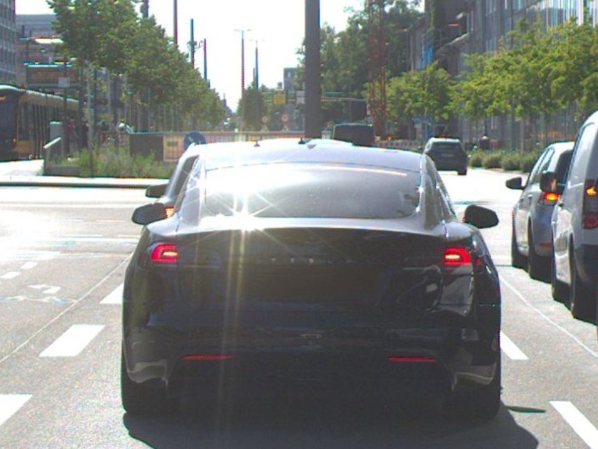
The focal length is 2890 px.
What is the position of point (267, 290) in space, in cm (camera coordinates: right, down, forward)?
(-16, 33, 1449)

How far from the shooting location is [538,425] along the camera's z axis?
15.2 meters

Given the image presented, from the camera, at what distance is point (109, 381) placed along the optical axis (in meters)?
17.3

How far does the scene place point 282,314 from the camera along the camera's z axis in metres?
14.4

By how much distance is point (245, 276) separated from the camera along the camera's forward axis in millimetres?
14420

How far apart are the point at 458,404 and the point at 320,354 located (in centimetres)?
77

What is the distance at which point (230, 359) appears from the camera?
1441cm

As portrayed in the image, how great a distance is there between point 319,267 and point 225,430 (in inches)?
39.6

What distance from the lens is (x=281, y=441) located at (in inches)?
554

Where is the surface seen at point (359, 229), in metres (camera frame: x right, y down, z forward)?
(0.30, 0.02, 14.44)

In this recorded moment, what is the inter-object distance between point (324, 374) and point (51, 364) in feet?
14.9

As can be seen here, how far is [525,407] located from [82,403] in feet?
8.01

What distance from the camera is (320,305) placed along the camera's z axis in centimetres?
1429

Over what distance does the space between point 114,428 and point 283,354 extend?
951mm

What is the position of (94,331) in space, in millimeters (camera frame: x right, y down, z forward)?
(-1533, 791, 21680)

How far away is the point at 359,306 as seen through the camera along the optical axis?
14.4 meters

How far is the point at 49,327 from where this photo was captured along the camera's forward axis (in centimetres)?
2171
